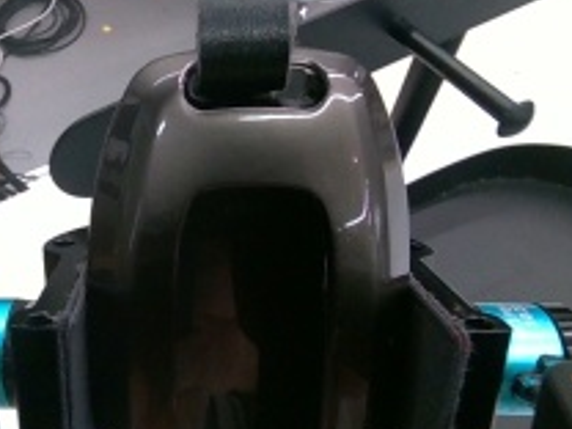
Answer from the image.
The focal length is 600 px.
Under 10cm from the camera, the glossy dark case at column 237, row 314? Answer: Yes
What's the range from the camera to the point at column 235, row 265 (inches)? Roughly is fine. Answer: 3in
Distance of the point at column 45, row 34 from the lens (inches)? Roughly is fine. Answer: 51in
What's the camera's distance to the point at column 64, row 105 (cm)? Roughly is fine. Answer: 121cm
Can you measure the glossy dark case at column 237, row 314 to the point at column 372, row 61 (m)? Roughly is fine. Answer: 0.10m
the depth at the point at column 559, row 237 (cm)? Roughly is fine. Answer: 34cm
